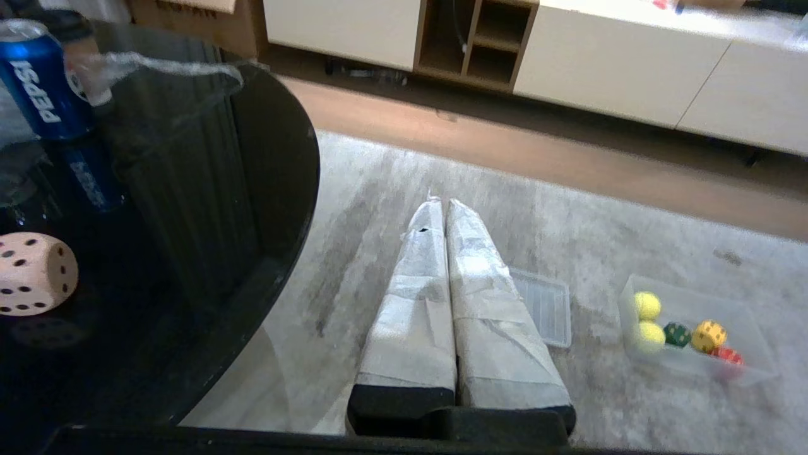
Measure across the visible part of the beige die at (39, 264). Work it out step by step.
True size ≈ 6.3 cm
Endpoints: (39, 233), (39, 314)
Apparent size = 314 − 233 = 81 px
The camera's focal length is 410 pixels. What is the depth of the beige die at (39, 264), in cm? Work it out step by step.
Depth = focal length × true size ÷ apparent size = 410 × 6.3 ÷ 81 = 31.9 cm
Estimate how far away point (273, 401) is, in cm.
71.0
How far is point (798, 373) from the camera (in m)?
0.874
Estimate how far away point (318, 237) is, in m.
0.996
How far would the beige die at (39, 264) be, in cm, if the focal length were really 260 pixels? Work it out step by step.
Depth = focal length × true size ÷ apparent size = 260 × 6.3 ÷ 81 = 20.2 cm
